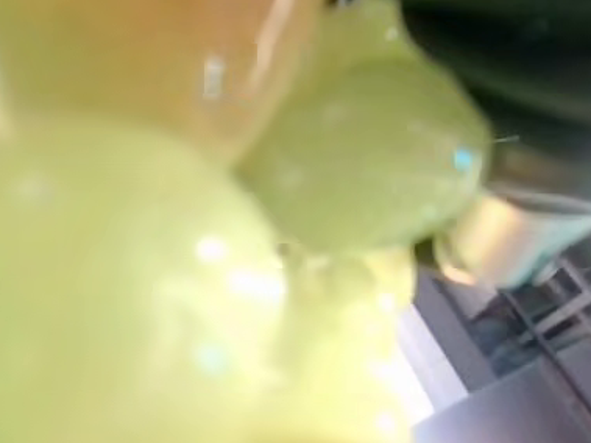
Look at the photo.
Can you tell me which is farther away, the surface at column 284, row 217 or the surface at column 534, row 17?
The surface at column 284, row 217

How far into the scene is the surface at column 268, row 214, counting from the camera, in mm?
76 mm

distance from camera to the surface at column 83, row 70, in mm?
62 mm

